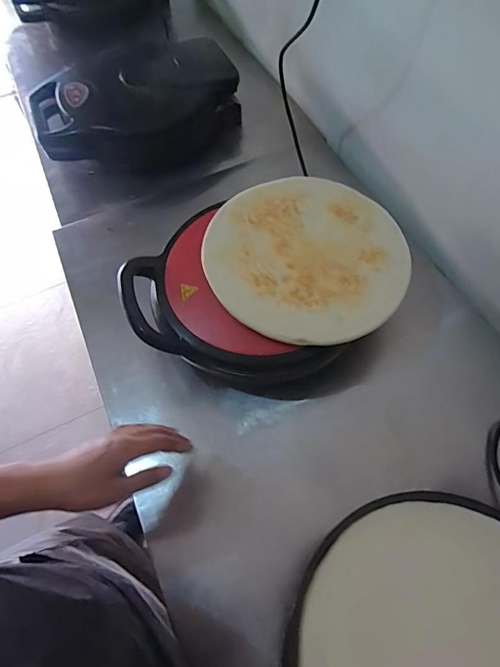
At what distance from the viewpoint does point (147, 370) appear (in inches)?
27.71

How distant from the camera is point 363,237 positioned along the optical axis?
65.0 cm

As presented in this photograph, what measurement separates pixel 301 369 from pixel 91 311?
0.41 metres

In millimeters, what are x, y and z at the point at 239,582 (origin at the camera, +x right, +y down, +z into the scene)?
(-14, 313, 547)

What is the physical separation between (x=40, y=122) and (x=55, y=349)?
94.3cm

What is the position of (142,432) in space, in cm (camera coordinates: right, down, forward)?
(-11.9, 10.9, 48.1)

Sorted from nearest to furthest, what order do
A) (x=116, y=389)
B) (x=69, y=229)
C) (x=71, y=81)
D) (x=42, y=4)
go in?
(x=116, y=389), (x=69, y=229), (x=71, y=81), (x=42, y=4)

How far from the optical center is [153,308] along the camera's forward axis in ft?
2.26

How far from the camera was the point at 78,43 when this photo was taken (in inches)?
50.13

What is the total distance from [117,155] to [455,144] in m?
0.67

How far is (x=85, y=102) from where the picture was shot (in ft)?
3.06

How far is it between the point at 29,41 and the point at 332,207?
1296 mm

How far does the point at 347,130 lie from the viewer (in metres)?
0.89

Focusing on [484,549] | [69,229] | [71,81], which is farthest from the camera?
[71,81]

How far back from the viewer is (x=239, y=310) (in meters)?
0.60

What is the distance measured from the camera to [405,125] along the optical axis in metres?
0.76

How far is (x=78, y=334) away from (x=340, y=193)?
1354 millimetres

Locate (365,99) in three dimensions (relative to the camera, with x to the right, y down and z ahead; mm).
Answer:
(211, -427, 795)

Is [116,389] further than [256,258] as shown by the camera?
Yes

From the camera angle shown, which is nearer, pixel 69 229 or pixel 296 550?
pixel 296 550

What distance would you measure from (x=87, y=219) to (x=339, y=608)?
80.5cm

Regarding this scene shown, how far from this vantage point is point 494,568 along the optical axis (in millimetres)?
436

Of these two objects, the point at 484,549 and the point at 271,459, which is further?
the point at 271,459
